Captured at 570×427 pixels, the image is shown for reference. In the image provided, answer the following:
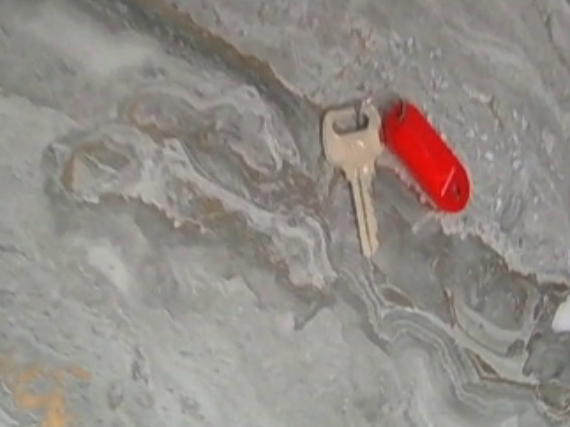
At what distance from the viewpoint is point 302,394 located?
238mm

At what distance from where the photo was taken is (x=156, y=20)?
205mm

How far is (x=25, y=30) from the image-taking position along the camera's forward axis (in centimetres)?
18.6

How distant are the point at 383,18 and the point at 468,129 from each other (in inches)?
2.22

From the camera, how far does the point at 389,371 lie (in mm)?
256

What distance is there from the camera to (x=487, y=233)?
0.277 meters

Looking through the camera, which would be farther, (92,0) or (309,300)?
(309,300)

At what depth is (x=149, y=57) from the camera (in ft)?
0.672

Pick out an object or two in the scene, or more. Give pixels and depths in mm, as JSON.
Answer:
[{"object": "key", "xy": [355, 149], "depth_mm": 242}]

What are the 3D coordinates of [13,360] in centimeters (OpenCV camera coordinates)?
(-7.5, 4.0, 19.1)

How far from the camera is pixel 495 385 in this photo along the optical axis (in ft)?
0.927

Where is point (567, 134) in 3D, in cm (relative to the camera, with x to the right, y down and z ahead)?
(12.0, -3.4, 29.9)

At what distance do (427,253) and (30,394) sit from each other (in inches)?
5.74

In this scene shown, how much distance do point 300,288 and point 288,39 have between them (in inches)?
3.28

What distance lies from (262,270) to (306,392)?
0.045 m

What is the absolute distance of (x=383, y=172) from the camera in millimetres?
251

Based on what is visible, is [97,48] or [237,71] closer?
[97,48]

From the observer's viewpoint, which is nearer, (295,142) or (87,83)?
(87,83)
